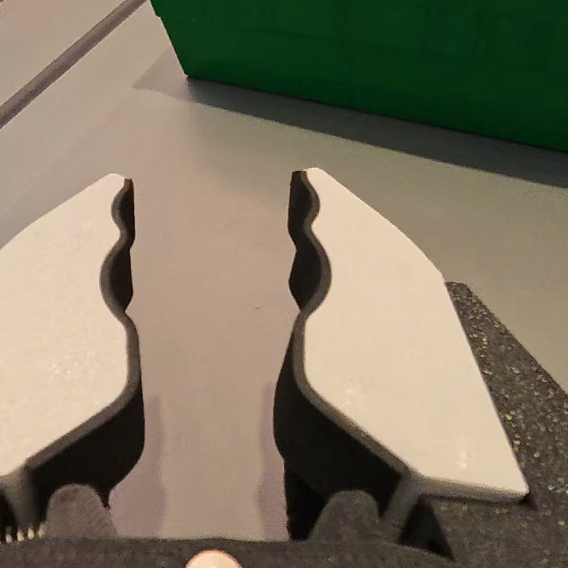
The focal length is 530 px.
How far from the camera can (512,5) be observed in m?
0.224

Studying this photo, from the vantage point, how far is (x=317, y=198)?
11.5 centimetres

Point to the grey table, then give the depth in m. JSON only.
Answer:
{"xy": [272, 128], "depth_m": 0.327}

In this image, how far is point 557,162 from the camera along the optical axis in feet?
0.934

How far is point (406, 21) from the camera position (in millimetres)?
252

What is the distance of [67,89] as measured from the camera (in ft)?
1.255

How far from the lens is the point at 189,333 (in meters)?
0.252

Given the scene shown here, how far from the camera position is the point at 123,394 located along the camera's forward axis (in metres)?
0.072

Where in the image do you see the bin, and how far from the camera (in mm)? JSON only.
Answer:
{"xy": [409, 25], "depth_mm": 254}

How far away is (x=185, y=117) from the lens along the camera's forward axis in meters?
0.345
